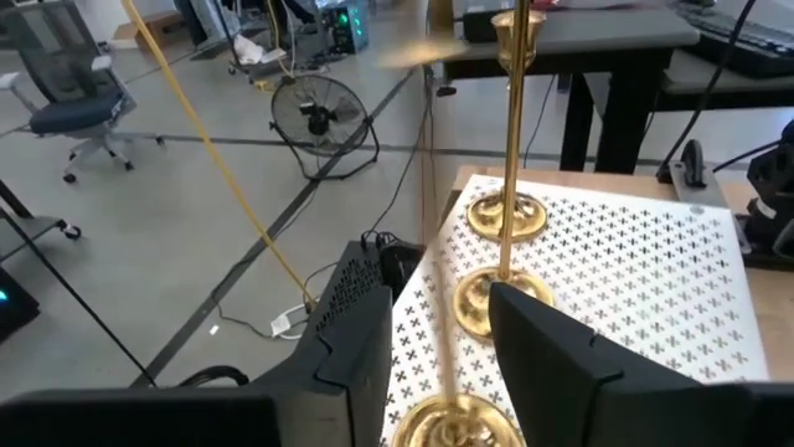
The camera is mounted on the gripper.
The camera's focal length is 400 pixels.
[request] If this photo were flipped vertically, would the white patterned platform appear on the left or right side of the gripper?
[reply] Right.
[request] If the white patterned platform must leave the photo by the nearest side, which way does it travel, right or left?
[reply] Right.
